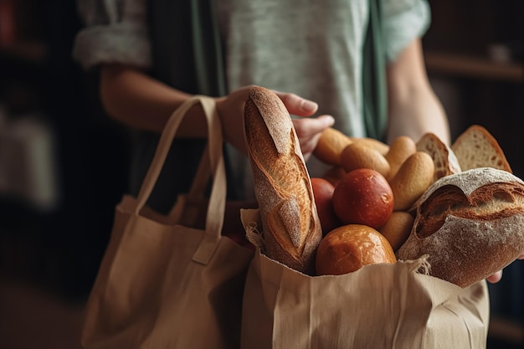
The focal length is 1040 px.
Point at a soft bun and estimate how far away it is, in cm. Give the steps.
Location: (351, 249)
Opposite edges: (316, 257), (388, 243)
Span in the image = sqrt((388 - 316)^2 + (257 - 243)^2) = 73 px
Physical span ≈ 8.9 cm
Depth = focal length * physical span / span in the image = 1040 * 8.9 / 73 = 126.8 cm
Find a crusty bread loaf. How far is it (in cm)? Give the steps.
Location: (280, 182)
Opposite edges: (257, 86), (302, 272)
Span in the image = sqrt((302 - 257)^2 + (272 - 86)^2) = 191 px
Physical span ≈ 24.2 cm
Depth = focal length * physical span / span in the image = 1040 * 24.2 / 191 = 131.8 cm
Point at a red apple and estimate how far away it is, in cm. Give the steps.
Location: (363, 198)
Opposite edges: (334, 189), (393, 208)
Span in the image = sqrt((393 - 334)^2 + (208 - 189)^2) = 62 px
Physical span ≈ 7.8 cm
Depth = focal length * physical span / span in the image = 1040 * 7.8 / 62 = 130.8 cm
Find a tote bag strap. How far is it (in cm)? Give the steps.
Location: (213, 167)
Opposite edges: (187, 100), (205, 263)
Span in the image = sqrt((205 - 187)^2 + (263 - 100)^2) = 164 px
Physical span ≈ 23.4 cm
Depth = focal length * physical span / span in the image = 1040 * 23.4 / 164 = 148.4 cm
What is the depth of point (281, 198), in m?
1.304
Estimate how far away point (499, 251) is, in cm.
124.3
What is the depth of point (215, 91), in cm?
171.8
